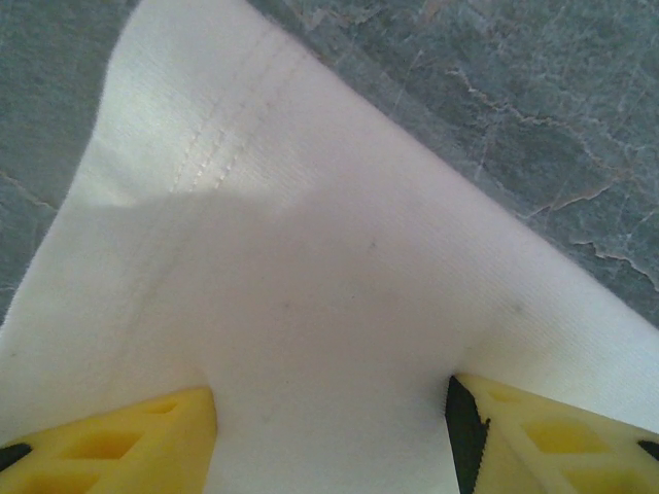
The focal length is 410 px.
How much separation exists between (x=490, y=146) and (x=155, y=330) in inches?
3.32

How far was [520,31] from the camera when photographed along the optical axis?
82 millimetres

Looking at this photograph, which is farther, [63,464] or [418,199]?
[418,199]

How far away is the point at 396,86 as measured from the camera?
0.274 ft

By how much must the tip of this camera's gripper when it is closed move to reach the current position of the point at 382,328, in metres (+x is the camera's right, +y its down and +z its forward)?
(0.012, -0.016, 0.000)

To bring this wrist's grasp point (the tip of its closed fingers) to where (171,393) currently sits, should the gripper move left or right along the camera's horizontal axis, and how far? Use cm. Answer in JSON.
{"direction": "left", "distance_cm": 3.4}

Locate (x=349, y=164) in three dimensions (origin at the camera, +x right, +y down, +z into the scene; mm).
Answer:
(5, -18, 86)

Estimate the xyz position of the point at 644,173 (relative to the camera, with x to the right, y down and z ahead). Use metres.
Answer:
(0.071, -0.017, 0.090)

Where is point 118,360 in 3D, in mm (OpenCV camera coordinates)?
(-47, 26, 91)

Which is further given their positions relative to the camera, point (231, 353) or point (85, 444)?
point (231, 353)

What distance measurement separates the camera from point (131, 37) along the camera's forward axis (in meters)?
0.080

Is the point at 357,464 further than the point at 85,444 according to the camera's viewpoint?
Yes

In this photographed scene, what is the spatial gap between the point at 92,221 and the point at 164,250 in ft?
0.054

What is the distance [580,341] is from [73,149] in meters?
0.123

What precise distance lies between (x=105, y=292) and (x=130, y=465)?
0.041 m

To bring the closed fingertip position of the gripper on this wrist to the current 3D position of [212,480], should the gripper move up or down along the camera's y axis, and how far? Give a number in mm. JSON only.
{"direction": "down", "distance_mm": 23}

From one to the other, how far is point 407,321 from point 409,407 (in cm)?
2.2

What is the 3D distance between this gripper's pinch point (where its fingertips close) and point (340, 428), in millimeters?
11

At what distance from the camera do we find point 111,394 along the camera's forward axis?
9.3 centimetres

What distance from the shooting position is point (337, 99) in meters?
0.084

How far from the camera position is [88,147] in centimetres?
8.4

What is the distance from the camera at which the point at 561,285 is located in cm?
9.4

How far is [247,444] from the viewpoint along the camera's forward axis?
99 mm

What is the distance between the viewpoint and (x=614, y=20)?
0.082 meters
